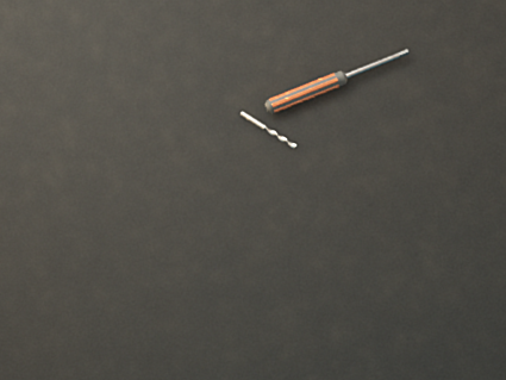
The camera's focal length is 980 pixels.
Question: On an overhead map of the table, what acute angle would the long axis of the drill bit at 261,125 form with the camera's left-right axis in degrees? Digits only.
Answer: 35

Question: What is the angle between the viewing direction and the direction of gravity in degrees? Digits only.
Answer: 20

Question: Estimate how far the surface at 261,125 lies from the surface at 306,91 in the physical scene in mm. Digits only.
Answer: 50

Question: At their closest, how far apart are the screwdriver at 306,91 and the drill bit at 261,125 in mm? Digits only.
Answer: 11

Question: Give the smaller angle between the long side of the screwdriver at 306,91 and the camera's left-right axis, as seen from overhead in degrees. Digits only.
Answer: 23

